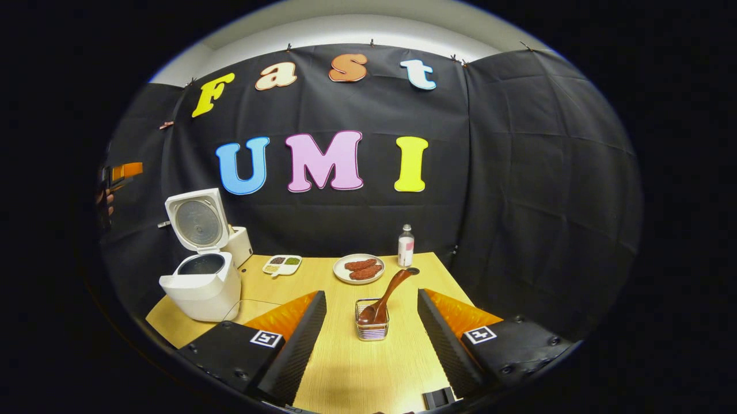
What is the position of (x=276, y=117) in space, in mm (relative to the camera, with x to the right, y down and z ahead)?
(-454, -527, 716)

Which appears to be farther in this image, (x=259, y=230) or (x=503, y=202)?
(x=259, y=230)

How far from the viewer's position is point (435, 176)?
2.847ft

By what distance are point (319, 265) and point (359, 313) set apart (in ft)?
1.353

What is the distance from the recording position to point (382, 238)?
3.022 feet

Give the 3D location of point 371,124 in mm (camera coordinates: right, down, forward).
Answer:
(15, -461, 779)

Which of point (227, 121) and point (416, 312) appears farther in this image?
point (227, 121)

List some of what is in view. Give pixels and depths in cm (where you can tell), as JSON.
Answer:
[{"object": "dark wooden spoon", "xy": [384, 296], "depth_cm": 38.4}, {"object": "wire chopstick holder", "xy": [372, 327]}]

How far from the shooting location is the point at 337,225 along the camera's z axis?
88.5cm

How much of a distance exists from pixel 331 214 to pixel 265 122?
64.2 centimetres

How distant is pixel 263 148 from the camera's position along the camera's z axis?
2.461ft

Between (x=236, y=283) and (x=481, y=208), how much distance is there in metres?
1.127

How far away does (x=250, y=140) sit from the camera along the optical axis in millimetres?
724

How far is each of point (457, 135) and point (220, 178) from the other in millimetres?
1296

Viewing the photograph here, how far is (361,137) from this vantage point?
2.596 ft

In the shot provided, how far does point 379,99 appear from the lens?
751 millimetres

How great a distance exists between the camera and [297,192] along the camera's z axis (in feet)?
2.712
